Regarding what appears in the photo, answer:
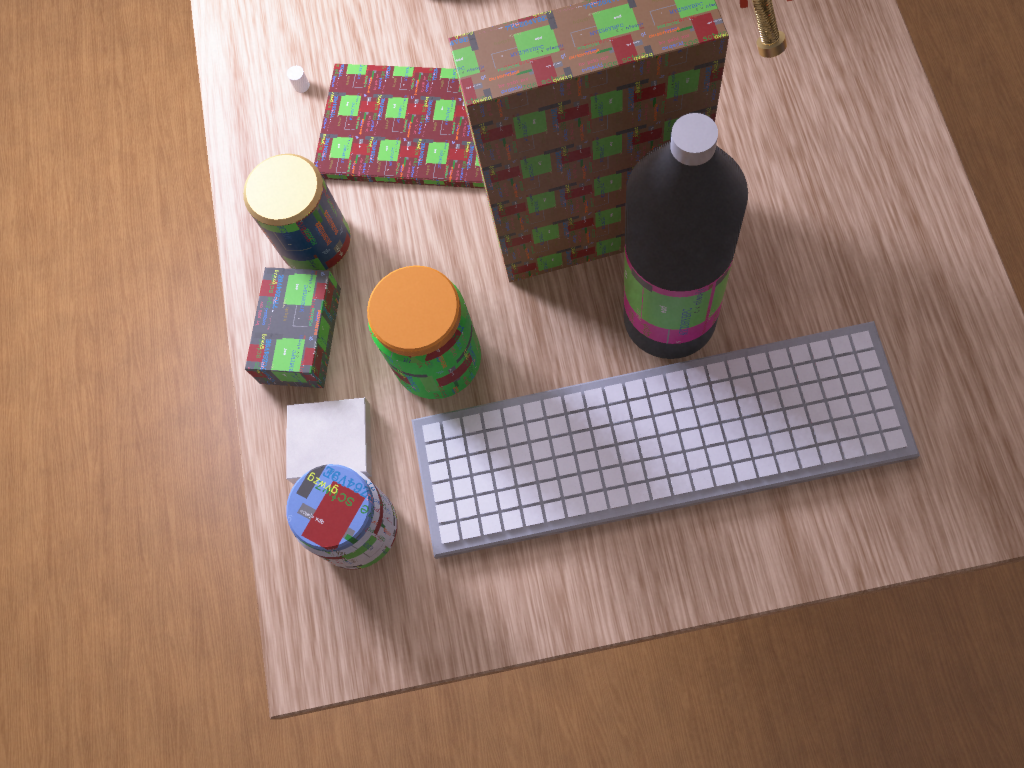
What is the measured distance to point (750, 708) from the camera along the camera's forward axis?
4.972 ft

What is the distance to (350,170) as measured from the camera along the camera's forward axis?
101.7 cm

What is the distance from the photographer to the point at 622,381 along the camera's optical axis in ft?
3.00

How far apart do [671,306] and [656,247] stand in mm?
99

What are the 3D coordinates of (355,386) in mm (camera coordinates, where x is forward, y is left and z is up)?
(953, 150, -2)

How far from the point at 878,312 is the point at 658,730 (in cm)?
84.7

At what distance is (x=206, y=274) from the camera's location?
1.85 meters

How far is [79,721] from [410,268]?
3.835 feet

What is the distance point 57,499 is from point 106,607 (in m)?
0.22

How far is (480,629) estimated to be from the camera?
0.87 meters

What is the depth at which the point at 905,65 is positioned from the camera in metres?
1.01

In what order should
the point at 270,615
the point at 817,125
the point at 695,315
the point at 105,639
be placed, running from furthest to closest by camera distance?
the point at 105,639 > the point at 817,125 > the point at 270,615 > the point at 695,315

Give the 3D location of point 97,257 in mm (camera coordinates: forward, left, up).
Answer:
(1883, 783, 239)

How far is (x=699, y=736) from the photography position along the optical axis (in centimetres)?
151.0

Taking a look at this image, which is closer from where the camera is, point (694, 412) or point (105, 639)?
point (694, 412)

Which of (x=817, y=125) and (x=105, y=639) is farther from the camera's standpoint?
(x=105, y=639)

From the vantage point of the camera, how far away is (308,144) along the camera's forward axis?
104.6 cm
